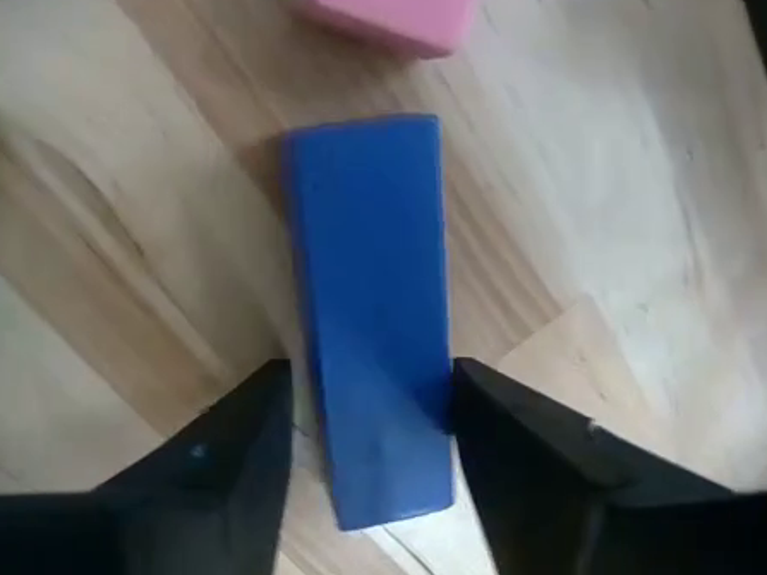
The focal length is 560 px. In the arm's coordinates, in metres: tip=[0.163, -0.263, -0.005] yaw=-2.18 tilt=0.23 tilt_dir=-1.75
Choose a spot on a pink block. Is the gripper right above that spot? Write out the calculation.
Pink block: pixel (392, 9)
Spot straight below the gripper: (385, 378)
Error right in the picture ≈ -0.002 m
Error up in the picture ≈ 0.066 m
Picture right, in the arm's axes = (cos(yaw), sin(yaw)) = (cos(-2.18), sin(-2.18)) = (-0.572, -0.820)
Picture up, in the arm's axes = (-sin(yaw), cos(yaw)) = (0.820, -0.572)
Move = error right × picture right + error up × picture up = -0.002 × (-0.572, -0.820) + 0.066 × (0.820, -0.572) = (0.055, -0.036) m
Goal = tip + move = (0.163, -0.263) + (0.055, -0.036) = (0.218, -0.299) m
Length of the move = √(0.055² + (-0.036)²) = 0.066 m
Lined up (within 0.02 m)? 0.066 ≥ 0.02, so no
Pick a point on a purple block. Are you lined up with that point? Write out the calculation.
Purple block: pixel (368, 318)
Spot straight below the gripper: (385, 378)
Error right in the picture ≈ -0.007 m
Error up in the picture ≈ 0.016 m
Picture right, in the arm's axes = (cos(yaw), sin(yaw)) = (cos(-2.18), sin(-2.18)) = (-0.572, -0.820)
Picture up, in the arm's axes = (-sin(yaw), cos(yaw)) = (0.820, -0.572)
Move = error right × picture right + error up × picture up = -0.007 × (-0.572, -0.820) + 0.016 × (0.820, -0.572) = (0.017, -0.003) m
Goal = tip + move = (0.163, -0.263) + (0.017, -0.003) = (0.180, -0.266) m
Length of the move = √(0.017² + (-0.003)²) = 0.017 m
Lined up (within 0.02 m)? 0.017 < 0.02, so yes
